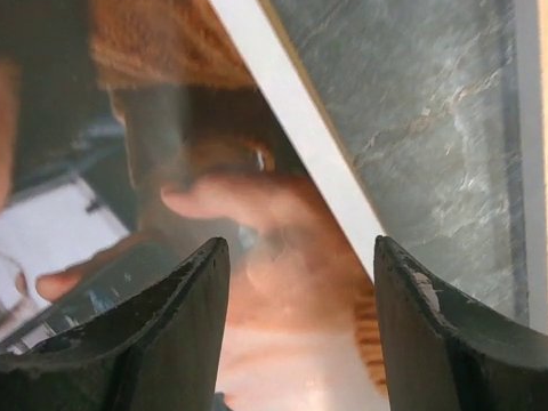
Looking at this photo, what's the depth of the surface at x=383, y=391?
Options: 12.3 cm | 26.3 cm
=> 26.3 cm
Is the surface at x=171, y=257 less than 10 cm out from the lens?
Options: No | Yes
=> No
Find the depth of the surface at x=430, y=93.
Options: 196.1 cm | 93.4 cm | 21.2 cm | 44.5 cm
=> 21.2 cm
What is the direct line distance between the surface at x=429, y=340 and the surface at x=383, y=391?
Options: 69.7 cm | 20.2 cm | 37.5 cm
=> 20.2 cm
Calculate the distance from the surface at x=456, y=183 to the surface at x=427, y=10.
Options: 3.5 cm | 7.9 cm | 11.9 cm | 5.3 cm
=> 7.9 cm
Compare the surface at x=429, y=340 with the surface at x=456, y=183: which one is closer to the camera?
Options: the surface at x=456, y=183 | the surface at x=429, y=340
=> the surface at x=429, y=340
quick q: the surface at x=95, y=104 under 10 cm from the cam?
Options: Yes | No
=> No
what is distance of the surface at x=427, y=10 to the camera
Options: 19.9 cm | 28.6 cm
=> 19.9 cm
